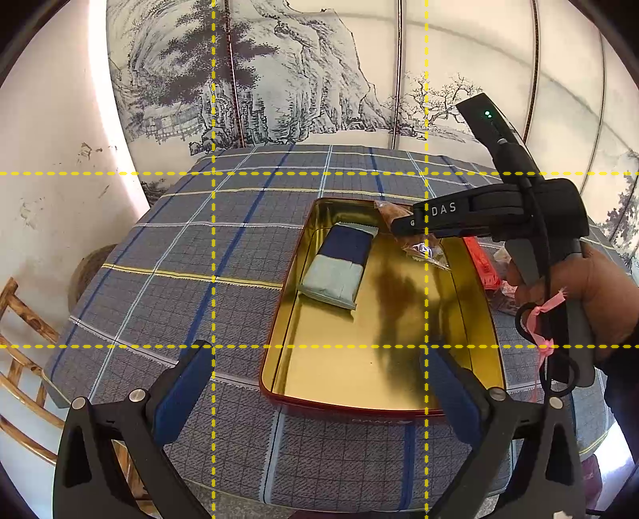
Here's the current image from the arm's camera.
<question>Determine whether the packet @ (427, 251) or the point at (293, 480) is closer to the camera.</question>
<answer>the point at (293, 480)</answer>
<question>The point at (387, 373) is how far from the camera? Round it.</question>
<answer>8 inches</answer>
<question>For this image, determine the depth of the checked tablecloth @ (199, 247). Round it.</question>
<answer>12 inches</answer>
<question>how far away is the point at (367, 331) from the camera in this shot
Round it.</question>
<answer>9 inches</answer>
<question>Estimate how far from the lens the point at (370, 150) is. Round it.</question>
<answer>23 inches</answer>
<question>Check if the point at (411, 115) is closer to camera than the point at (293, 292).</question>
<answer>no</answer>
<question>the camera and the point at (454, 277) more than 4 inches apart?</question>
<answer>yes</answer>
